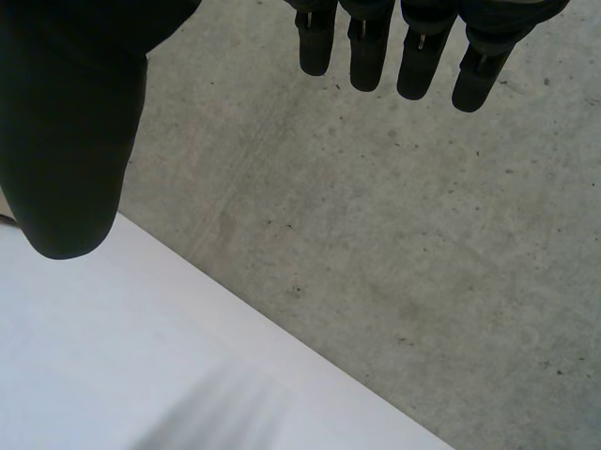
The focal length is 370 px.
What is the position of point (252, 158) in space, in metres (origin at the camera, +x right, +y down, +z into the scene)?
(-0.084, -0.118, 0.691)

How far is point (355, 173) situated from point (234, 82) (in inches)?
11.29

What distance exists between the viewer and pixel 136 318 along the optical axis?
453 millimetres

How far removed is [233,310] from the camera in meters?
0.63

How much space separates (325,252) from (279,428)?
318mm

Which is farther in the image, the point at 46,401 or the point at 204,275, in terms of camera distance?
the point at 204,275

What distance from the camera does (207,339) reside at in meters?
0.50

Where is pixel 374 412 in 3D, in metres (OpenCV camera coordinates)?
(0.122, 0.304, 0.585)

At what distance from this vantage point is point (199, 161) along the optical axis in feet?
2.34

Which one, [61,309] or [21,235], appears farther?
[21,235]

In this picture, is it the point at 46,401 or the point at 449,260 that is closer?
the point at 46,401

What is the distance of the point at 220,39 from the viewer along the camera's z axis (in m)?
0.70

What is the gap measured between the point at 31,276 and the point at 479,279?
640 mm

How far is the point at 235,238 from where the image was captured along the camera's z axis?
70.2cm

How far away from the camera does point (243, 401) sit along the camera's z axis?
42.4cm

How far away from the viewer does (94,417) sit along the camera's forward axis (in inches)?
11.75

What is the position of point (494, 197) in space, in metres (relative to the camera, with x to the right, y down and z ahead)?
(0.327, -0.041, 0.610)

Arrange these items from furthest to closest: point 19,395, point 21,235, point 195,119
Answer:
1. point 195,119
2. point 21,235
3. point 19,395

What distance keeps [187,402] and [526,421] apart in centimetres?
56.6

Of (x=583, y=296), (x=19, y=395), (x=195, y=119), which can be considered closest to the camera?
(x=19, y=395)

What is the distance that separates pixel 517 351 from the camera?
1.998 ft

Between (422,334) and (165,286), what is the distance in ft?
1.43

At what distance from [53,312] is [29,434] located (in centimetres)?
14.7
